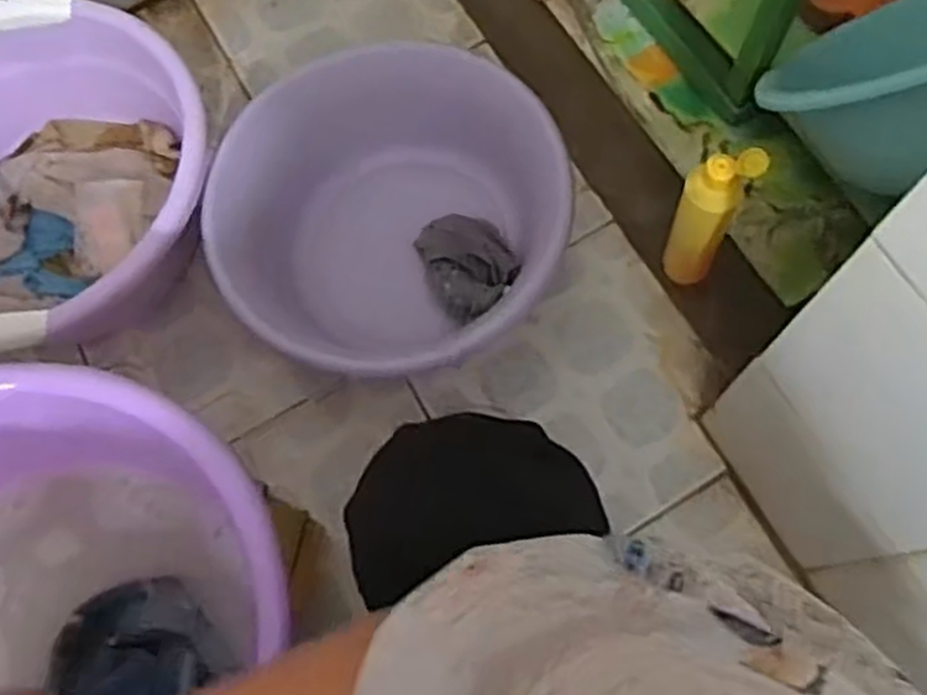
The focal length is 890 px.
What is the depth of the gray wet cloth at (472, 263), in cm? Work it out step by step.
Opposite edges: (436, 218), (494, 307)
Real size ≈ 11.7 cm
Apparent size = sqrt((494 - 436)^2 + (307 - 218)^2) = 106 px
Distance = focal length * real size / apparent size = 890 * 11.7 / 106 = 98.2 cm
